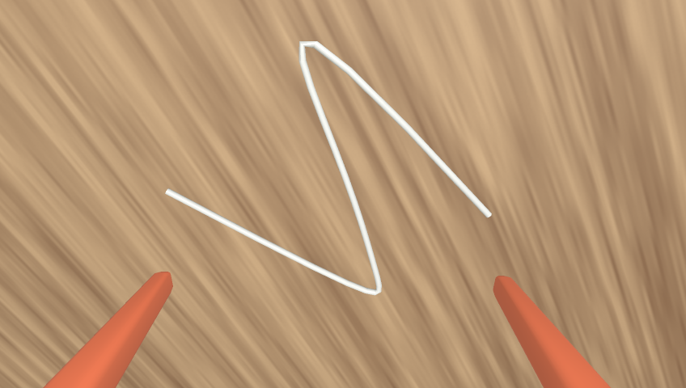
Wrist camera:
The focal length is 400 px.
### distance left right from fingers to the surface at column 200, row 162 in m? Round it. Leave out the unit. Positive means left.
+0.06

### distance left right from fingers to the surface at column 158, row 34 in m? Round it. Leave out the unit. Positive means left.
+0.07

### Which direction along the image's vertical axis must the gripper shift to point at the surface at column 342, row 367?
down

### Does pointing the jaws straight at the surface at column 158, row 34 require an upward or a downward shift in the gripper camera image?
up

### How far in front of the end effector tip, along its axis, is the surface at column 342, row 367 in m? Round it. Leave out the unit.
0.08

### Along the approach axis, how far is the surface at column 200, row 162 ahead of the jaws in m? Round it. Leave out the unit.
0.09

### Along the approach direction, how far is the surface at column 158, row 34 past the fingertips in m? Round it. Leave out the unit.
0.09

